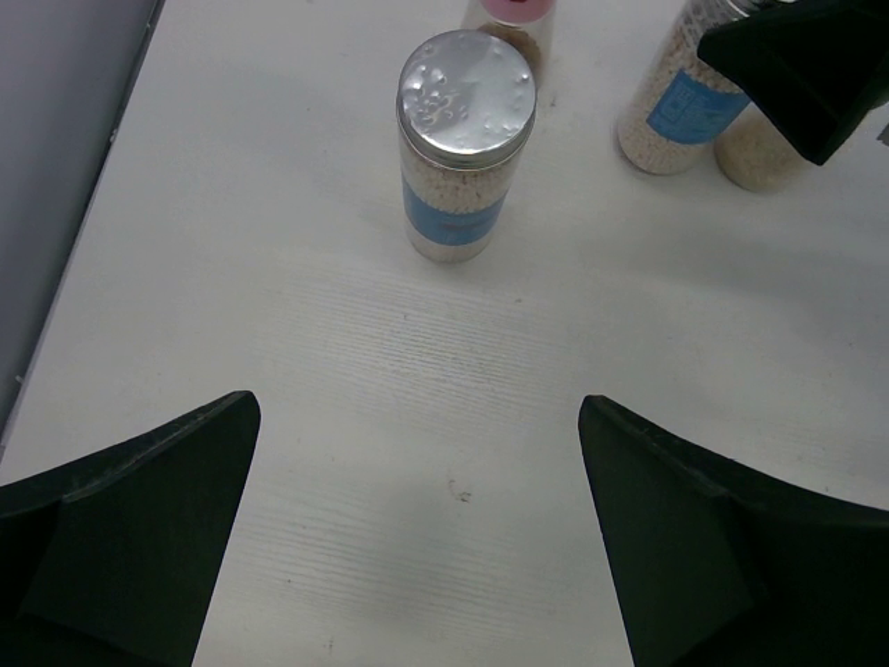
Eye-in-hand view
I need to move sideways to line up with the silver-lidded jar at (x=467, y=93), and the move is 0.017 meters to the right.
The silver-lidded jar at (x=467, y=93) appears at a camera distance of 0.215 meters.
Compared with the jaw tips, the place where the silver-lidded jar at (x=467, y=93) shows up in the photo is higher.
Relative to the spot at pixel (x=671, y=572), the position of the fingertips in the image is higher.
